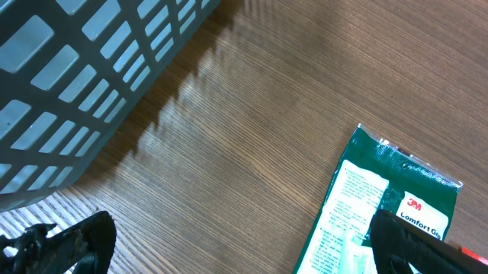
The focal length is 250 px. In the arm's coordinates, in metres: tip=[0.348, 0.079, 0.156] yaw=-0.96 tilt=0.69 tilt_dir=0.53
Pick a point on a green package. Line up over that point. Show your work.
Green package: at (383, 179)
Going straight down, the gripper lands at: (232, 205)
Gap right in the image ≈ 0.161 m
Gap up in the image ≈ 0.030 m
Image right, in the arm's axes = (cos(yaw), sin(yaw)) = (cos(-0.96), sin(-0.96)) = (0.574, -0.819)
Image up, in the arm's axes = (-sin(yaw), cos(yaw)) = (0.819, 0.574)
Move = gap right · image right + gap up · image up = 0.161 · (0.574, -0.819) + 0.030 · (0.819, 0.574) = (0.117, -0.115) m
New position = tip + move = (0.348, 0.079) + (0.117, -0.115) = (0.465, -0.036) m
Distance to move = √(0.117² + (-0.115)²) = 0.164 m
Already lined up (within 0.02 m)? 0.164 ≥ 0.02, so no
